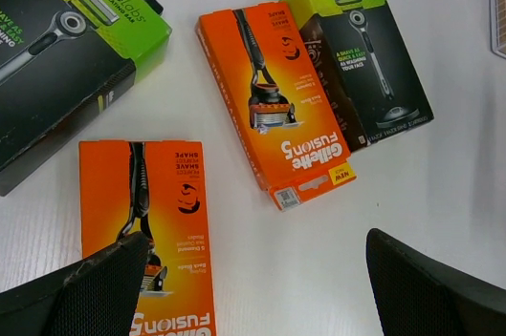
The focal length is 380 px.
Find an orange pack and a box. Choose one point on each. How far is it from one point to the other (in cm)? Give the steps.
Orange pack: pixel (295, 146), depth ≈ 36.4 cm
Box: pixel (53, 46), depth ≈ 26.8 cm
Gap in the image plane ≈ 19.4 cm
Depth gap = 36.4 − 26.8 = 9.6 cm
Straight-line distance = √(gap in the image plane² + depth gap²) = √(19.4² + 9.6²) = 21.6 cm
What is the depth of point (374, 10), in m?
0.386
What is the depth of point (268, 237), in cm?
36.3
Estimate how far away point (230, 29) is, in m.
0.356
